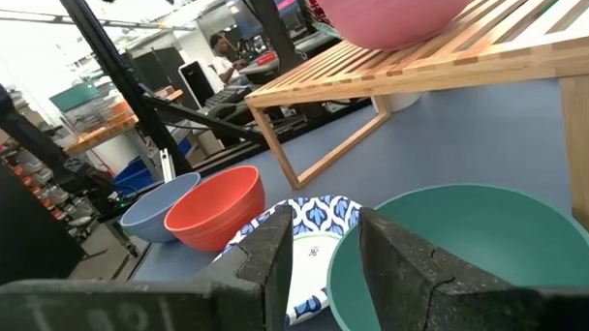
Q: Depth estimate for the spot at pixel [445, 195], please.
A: about 9.8 inches
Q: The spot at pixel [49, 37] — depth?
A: about 116.8 inches
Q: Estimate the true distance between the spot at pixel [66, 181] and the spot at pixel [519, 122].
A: about 36.6 inches
